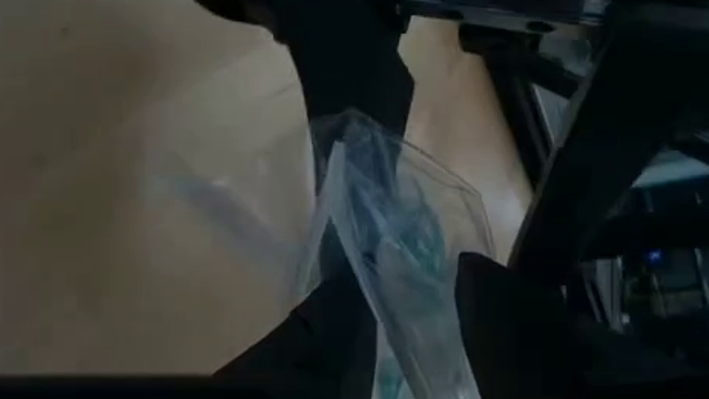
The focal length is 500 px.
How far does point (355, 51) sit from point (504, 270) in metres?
0.055

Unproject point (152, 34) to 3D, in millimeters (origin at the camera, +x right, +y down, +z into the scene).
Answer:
(-66, -54, 163)

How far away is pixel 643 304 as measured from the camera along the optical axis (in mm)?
4669

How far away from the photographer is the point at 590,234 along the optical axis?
3.87 inches

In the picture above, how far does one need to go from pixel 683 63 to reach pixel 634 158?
18 mm

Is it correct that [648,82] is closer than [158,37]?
Yes

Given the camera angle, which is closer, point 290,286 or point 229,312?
point 229,312

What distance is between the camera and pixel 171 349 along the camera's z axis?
0.483 ft

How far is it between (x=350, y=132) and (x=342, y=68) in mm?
14

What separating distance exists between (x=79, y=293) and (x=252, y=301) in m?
0.060

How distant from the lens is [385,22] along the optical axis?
4.44 inches

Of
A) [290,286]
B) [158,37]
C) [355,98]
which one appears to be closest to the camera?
[355,98]

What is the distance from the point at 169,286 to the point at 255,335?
1.50 inches

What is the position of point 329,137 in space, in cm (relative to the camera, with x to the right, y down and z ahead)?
(-0.5, -1.4, 11.0)

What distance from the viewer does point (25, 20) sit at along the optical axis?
131mm

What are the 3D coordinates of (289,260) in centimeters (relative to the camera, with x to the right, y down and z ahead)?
(-2.5, 2.4, 19.6)

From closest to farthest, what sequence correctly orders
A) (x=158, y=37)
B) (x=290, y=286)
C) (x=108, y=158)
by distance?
(x=108, y=158)
(x=158, y=37)
(x=290, y=286)

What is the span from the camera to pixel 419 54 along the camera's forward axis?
34.7cm

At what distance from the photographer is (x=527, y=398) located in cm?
7.0

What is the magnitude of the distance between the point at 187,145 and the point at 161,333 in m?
0.061

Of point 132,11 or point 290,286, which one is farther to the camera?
point 290,286

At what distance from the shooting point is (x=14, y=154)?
0.403 feet

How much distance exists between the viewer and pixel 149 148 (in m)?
0.155
